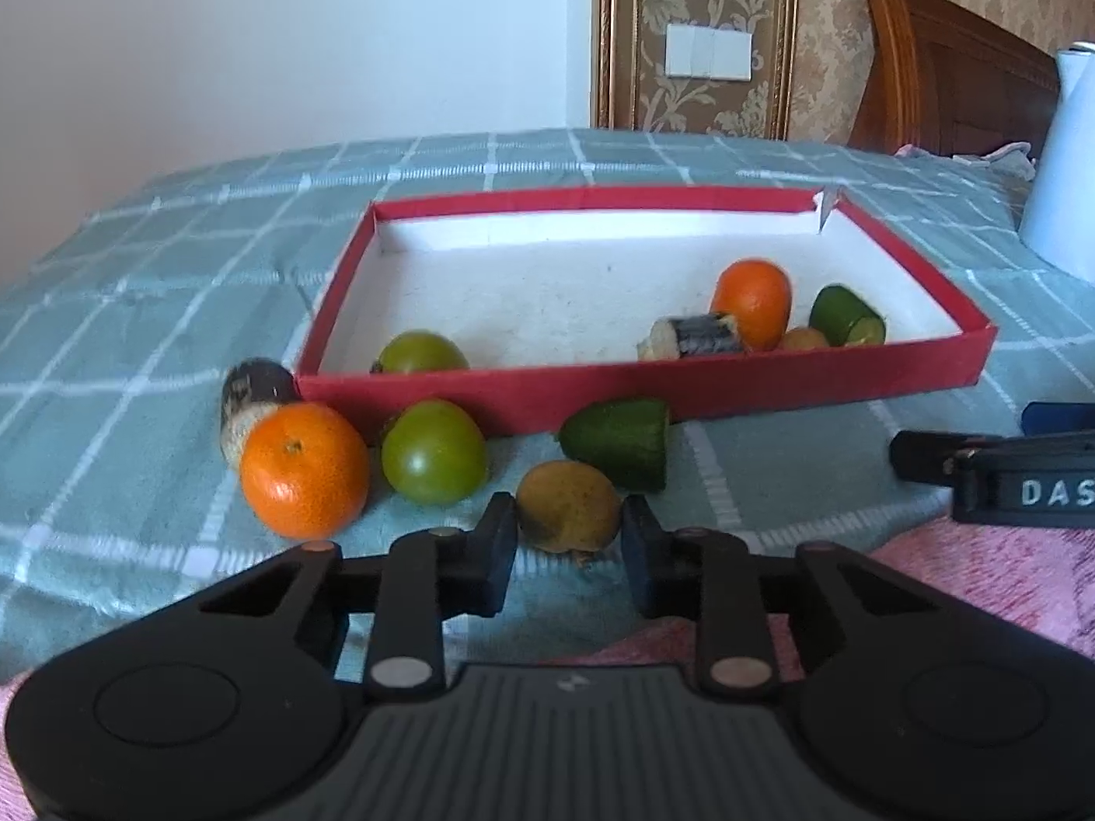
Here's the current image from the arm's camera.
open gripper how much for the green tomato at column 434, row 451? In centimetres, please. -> 3.3 centimetres.
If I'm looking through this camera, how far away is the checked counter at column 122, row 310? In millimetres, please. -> 284 millimetres.
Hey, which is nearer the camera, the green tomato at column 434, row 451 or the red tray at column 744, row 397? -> The green tomato.
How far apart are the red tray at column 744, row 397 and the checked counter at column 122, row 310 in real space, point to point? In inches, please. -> 14.1 inches.
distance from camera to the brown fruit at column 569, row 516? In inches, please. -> 5.6 inches.
